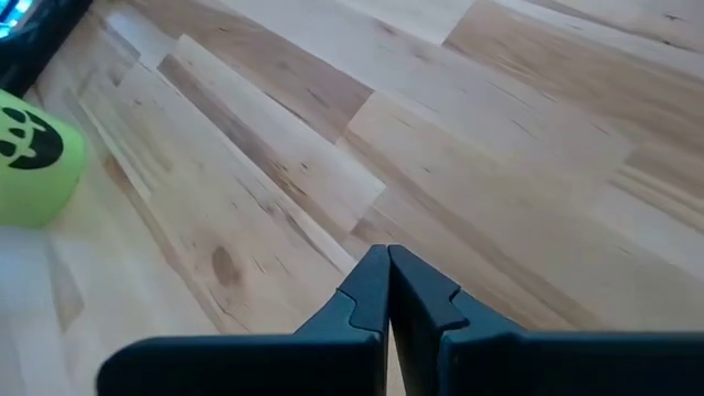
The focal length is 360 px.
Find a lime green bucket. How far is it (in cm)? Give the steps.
Position in the image: (42, 152)
Opposite edges: (42, 111), (42, 224)
Apparent size = 224 - 111 = 113 px
Actual size ≈ 10.7 cm
Depth = focal length · actual size / apparent size = 360 · 10.7 / 113 = 34.1 cm
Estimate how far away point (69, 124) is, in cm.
38.7
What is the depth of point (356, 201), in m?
0.210
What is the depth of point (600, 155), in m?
0.164
